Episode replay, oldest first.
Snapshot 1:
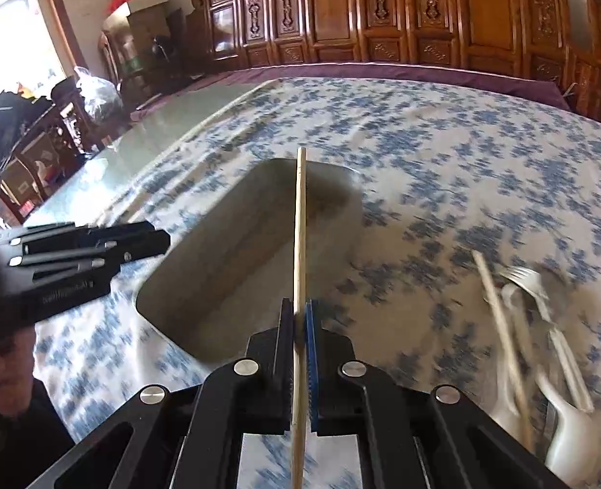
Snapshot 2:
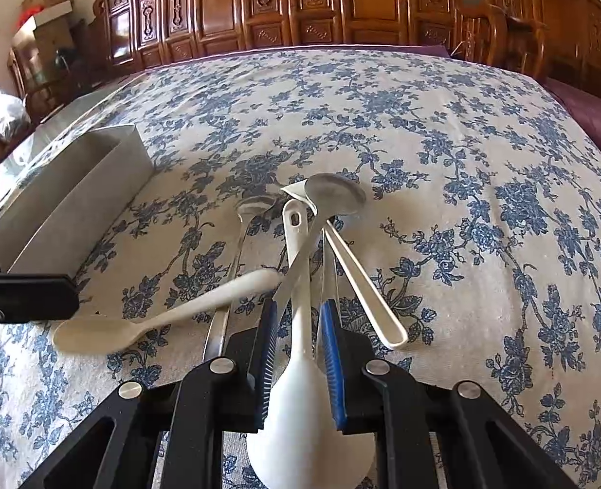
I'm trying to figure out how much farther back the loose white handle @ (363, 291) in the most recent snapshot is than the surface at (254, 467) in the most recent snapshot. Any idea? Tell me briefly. Just about 2.2 inches.
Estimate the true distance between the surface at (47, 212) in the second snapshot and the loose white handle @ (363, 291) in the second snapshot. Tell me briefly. That's roughly 13.2 inches.
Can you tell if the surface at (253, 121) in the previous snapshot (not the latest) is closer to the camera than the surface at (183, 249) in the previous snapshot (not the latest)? no
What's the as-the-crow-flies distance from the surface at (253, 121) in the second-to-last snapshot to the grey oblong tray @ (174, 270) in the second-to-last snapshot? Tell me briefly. Looks like 14.8 inches.
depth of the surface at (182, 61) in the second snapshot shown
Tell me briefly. Roughly 48.0 inches.
